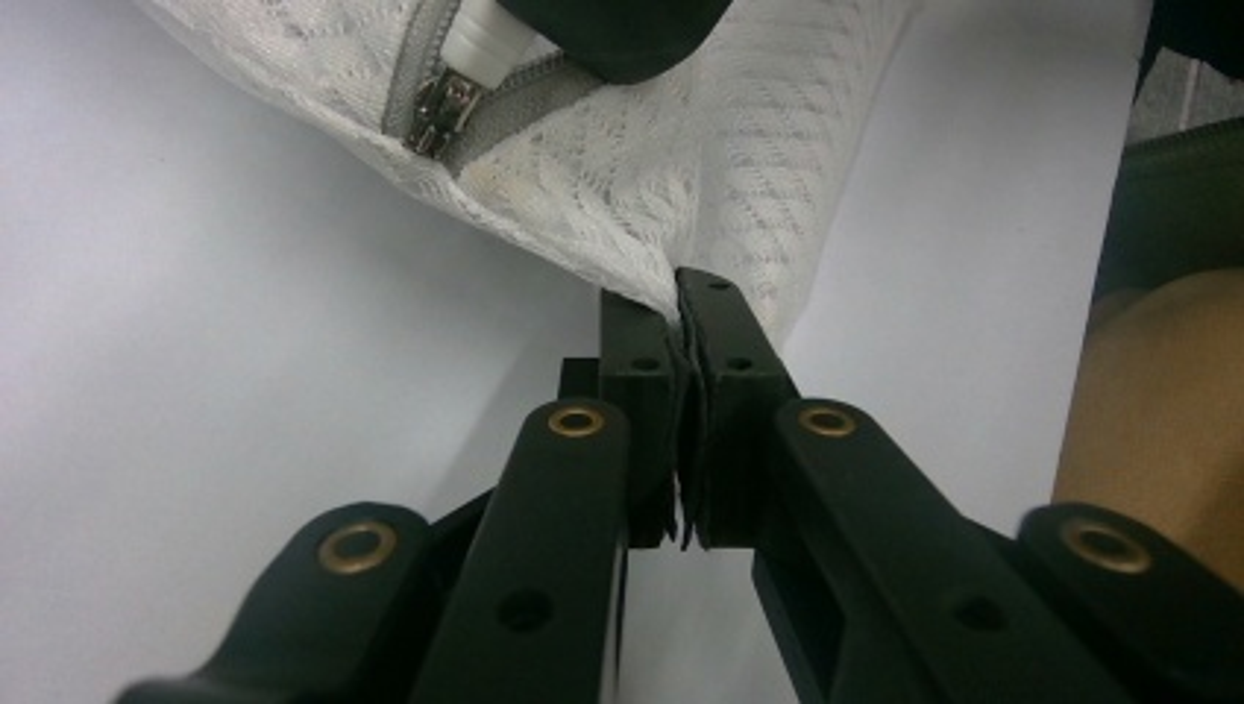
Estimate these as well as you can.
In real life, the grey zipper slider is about 1.1 cm long.
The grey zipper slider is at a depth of 8.5 cm.
